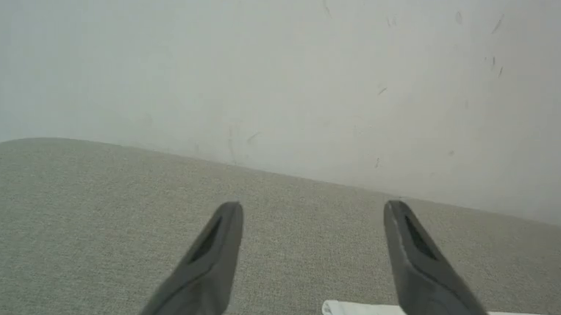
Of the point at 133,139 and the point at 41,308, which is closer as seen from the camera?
the point at 41,308

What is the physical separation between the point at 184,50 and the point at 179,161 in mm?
177

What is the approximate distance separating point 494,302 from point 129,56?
22.56 inches

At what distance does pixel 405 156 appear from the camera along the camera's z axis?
607 millimetres

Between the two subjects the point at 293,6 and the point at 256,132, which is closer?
the point at 293,6

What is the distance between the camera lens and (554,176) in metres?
0.597

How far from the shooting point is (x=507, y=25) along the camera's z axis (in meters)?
0.498

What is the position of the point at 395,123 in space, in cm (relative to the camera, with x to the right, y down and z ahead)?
(18.8, -5.6, 58.2)

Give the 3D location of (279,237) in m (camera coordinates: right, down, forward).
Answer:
(-0.001, 0.078, 0.357)

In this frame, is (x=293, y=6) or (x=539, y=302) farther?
(x=293, y=6)

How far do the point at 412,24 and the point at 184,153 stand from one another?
41.9cm

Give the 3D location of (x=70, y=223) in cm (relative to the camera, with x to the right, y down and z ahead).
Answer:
(-18.6, 5.9, 34.5)

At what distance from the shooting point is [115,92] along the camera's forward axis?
60.2cm

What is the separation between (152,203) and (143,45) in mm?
286

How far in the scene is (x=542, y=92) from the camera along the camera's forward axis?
1.758 ft

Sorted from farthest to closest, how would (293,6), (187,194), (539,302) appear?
(293,6), (187,194), (539,302)

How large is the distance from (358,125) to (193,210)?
0.315m

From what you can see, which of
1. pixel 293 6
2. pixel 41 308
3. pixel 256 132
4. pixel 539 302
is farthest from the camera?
pixel 256 132

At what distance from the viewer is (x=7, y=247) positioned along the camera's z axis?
31.0cm

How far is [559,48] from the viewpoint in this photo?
50.3cm

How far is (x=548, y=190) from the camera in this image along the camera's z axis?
2.005 ft

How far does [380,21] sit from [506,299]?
394mm

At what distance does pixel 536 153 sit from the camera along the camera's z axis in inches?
22.93
